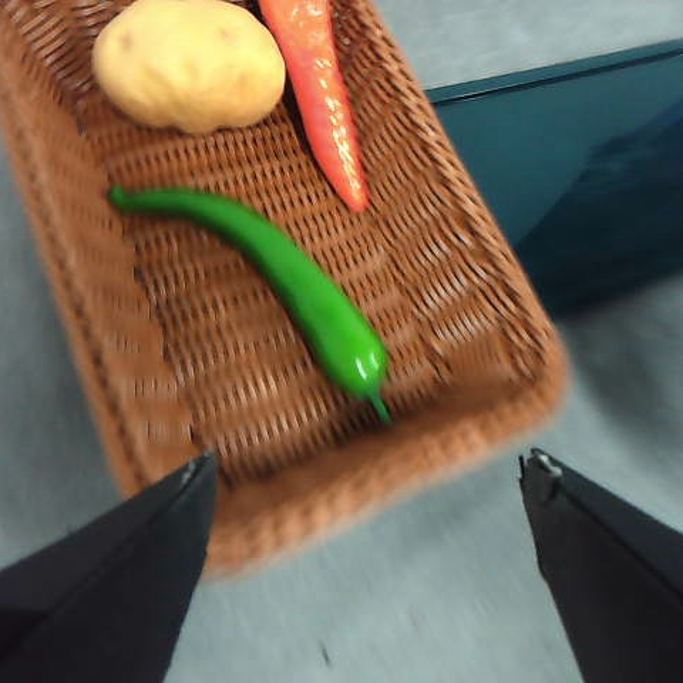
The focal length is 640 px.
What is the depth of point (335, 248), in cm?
34.5
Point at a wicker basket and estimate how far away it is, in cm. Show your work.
Pixel: (195, 363)
Edge pixels: (57, 302), (460, 165)
Apparent size = √((460 − 57)² + (302 − 165)²) = 426 px
Actual size ≈ 19.6 cm
Distance = focal length × actual size / apparent size = 640 × 19.6 / 426 = 29.4 cm
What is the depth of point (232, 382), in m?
0.306
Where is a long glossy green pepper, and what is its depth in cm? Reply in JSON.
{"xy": [350, 352], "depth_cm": 29.2}
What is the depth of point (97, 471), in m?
0.292
